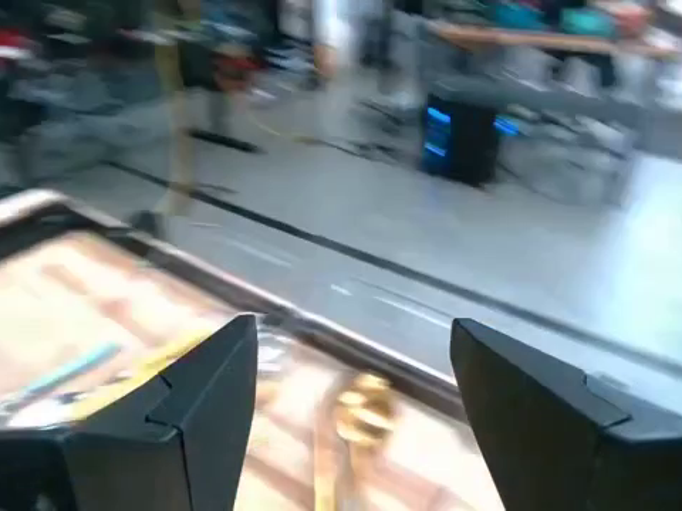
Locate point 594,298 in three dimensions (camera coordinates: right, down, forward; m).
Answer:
(1.061, 0.181, 1.956)

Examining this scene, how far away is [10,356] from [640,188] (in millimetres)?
3288

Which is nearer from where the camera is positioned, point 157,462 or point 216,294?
point 157,462

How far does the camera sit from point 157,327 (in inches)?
19.50

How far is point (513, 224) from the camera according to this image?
2.47m

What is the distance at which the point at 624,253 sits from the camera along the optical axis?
225.4 centimetres

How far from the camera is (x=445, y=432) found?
15.65 inches

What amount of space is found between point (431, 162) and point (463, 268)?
3.411 ft

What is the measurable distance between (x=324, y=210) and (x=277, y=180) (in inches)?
18.73

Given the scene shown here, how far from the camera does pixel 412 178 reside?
2.93m

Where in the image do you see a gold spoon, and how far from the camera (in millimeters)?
(357,405), 396 millimeters

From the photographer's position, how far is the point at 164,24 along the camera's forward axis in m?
2.36

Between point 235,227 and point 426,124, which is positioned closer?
point 235,227

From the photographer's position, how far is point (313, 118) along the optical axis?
3.90m

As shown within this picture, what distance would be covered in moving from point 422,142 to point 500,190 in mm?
565

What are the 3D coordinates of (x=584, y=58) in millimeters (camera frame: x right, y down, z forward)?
(1391, -1128, 2655)

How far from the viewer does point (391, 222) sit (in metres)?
2.45
